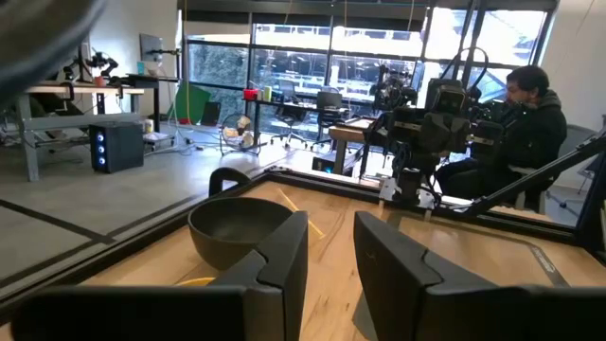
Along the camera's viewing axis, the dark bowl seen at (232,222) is 506mm out.
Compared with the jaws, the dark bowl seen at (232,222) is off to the left.
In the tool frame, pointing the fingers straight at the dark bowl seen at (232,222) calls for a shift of 131mm left and 192mm down.
